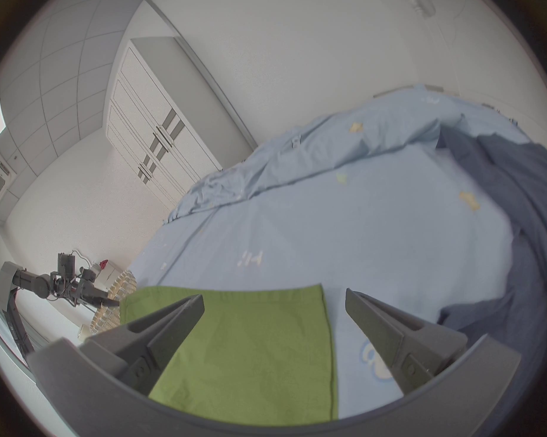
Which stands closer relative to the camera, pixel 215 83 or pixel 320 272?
pixel 320 272

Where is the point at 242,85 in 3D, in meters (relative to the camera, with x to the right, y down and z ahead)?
(-0.271, -1.170, 1.070)

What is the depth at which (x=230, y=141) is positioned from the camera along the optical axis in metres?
1.265

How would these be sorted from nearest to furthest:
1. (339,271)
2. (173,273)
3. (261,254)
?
1. (339,271)
2. (261,254)
3. (173,273)

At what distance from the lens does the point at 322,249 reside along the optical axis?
19.0 centimetres

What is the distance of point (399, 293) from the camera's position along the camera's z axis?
0.105 meters

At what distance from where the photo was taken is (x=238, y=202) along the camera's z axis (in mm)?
479

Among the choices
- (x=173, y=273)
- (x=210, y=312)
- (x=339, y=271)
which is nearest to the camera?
(x=339, y=271)

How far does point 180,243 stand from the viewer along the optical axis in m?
0.498

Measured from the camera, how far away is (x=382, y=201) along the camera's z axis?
0.189 metres

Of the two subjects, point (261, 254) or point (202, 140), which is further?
point (202, 140)

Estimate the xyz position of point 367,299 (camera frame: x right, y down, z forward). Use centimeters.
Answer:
(5.2, 4.4, 7.0)

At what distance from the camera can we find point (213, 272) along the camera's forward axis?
27.3cm

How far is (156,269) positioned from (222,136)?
1168 millimetres

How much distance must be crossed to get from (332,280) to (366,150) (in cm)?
28.3

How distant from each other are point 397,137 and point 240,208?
1.393 ft

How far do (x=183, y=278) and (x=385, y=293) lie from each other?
381 mm

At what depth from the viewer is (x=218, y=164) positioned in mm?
1156

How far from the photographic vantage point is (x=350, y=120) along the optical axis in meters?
0.322

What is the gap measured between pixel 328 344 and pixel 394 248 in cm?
11.8

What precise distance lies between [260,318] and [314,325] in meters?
0.064

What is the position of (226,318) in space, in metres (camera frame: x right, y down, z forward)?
(-0.063, 0.133, 0.175)
